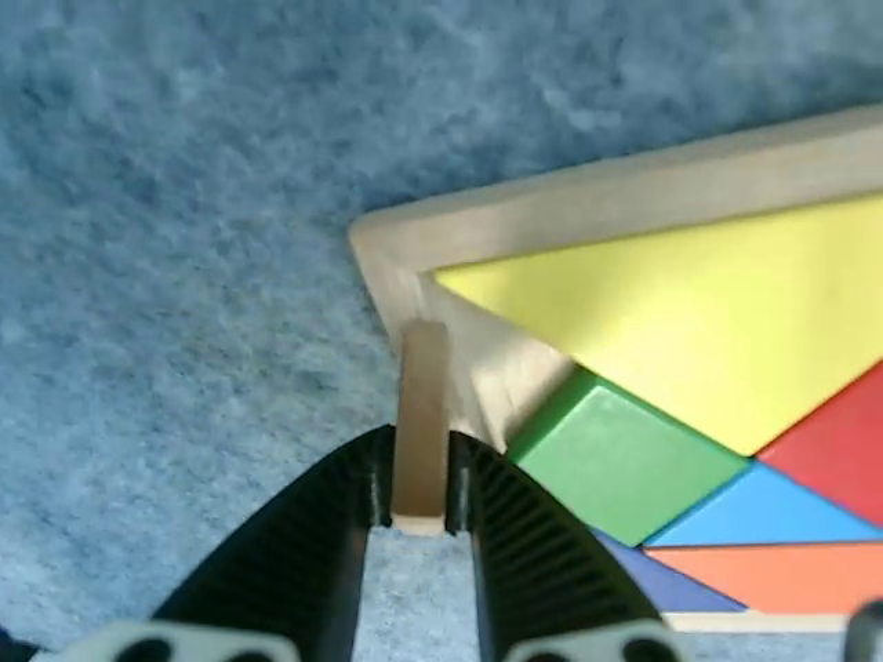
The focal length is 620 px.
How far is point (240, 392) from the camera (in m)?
0.14
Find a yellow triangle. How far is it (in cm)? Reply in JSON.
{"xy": [734, 324], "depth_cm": 10.2}
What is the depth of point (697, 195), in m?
0.09
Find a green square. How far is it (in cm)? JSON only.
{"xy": [621, 462], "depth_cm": 12.4}
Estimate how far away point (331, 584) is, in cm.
8.5
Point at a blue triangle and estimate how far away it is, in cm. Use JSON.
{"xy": [762, 509], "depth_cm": 12.4}
